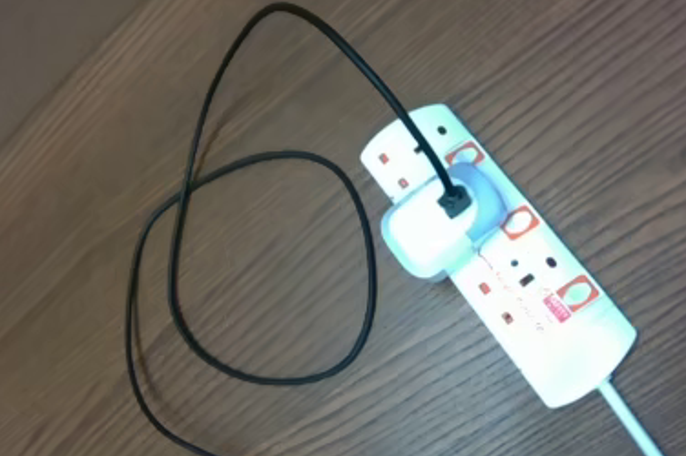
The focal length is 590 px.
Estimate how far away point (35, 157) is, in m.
0.541
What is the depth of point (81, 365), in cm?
49.9
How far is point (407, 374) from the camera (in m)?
0.396
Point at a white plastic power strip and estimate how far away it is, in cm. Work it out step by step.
Location: (555, 321)
Edge pixels: (499, 340), (584, 268)
Span in pixels = √((584 − 499)² + (340 − 268)²) = 111 px
Actual span ≈ 6.4 cm
Distance from the camera = focal length × actual span / span in pixels = 590 × 6.4 / 111 = 34.0 cm
